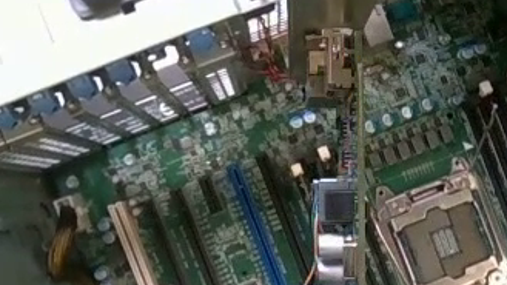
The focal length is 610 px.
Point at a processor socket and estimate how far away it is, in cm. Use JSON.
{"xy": [438, 234], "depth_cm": 41.2}
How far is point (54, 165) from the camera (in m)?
0.394
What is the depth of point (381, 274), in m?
0.411
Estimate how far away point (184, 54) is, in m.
0.298
